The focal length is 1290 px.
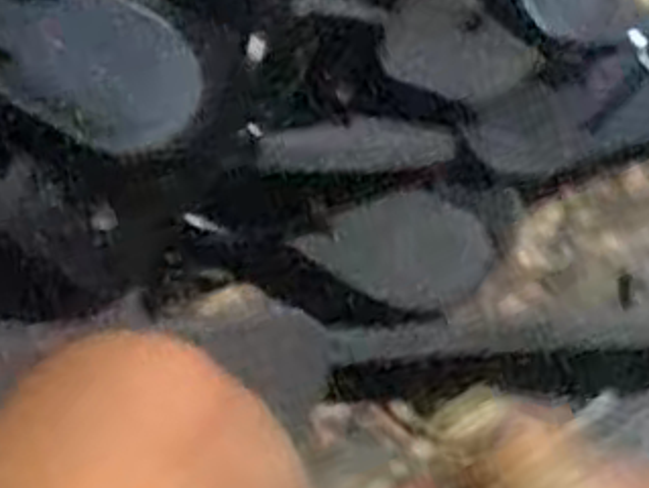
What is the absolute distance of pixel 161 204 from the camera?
64.3 centimetres

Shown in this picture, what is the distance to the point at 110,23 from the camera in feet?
1.900

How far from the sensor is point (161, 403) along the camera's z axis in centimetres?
47.2

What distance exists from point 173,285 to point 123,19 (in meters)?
0.162

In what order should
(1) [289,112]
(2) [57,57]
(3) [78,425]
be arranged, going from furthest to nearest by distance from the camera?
(1) [289,112] → (2) [57,57] → (3) [78,425]

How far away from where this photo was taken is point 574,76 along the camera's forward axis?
709 mm

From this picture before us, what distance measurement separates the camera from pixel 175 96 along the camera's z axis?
0.605 m

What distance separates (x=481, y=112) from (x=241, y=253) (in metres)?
0.151

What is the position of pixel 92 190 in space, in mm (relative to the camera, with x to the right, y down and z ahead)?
(-110, -26, 625)

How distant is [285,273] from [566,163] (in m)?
0.165

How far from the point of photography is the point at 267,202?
2.204ft

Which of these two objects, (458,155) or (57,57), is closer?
(57,57)

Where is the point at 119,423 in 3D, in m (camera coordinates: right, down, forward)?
(-0.072, 0.063, 0.467)

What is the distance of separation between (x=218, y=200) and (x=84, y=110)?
8.9 cm

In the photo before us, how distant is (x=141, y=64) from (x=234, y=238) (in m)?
0.123

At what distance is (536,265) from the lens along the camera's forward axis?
73.4 cm

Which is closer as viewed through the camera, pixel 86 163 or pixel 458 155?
pixel 86 163

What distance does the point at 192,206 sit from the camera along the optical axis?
0.652m

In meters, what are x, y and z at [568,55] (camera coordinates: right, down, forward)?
(0.136, -0.105, 0.712)

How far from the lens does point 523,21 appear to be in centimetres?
71.3

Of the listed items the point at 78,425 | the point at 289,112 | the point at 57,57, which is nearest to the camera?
the point at 78,425

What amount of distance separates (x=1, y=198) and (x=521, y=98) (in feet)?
0.922

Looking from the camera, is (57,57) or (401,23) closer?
(57,57)
